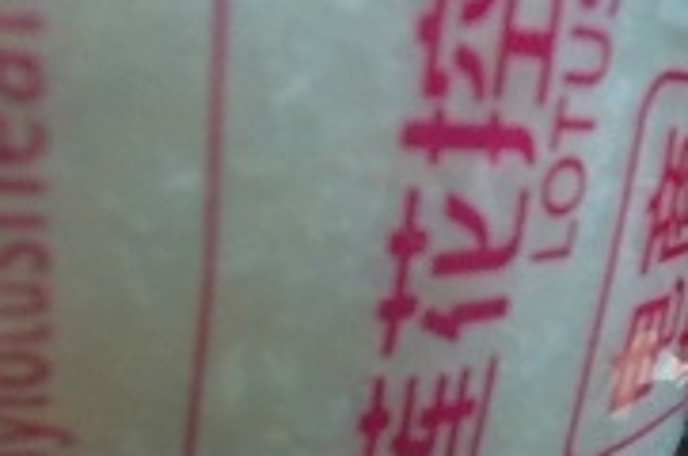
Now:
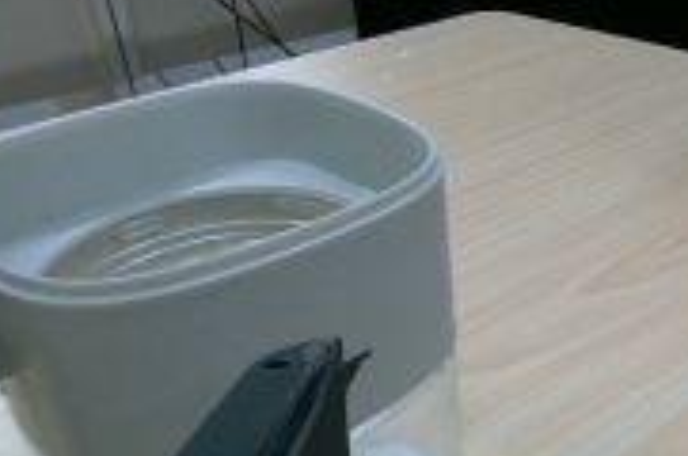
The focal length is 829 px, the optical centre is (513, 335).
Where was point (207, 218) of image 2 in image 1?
out of view
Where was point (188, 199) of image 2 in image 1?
out of view
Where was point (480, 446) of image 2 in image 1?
out of view
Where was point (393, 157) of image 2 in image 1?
out of view
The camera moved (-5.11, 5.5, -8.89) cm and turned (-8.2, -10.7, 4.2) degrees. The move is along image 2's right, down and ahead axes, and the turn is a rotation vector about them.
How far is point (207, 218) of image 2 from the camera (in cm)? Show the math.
Match in image 1: out of view, so can't triangulate
Depth by eye ≈ 16.5 cm
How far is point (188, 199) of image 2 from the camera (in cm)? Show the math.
Match in image 1: out of view, so can't triangulate
Depth by eye ≈ 16.6 cm
